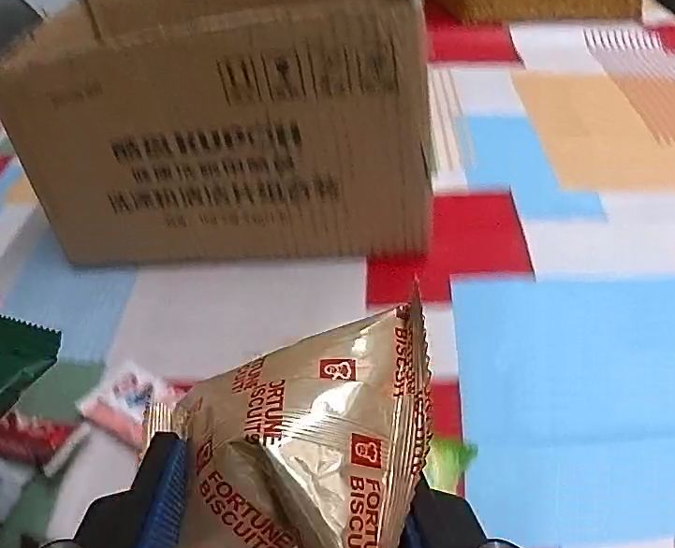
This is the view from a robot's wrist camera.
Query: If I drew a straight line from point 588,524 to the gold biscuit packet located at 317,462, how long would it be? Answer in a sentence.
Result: The distance is about 17.8cm.
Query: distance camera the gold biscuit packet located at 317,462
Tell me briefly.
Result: Roughly 8.4cm.
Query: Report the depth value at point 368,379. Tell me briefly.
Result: 9.3cm or so.
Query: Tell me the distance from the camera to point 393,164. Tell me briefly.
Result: About 28.2cm from the camera.
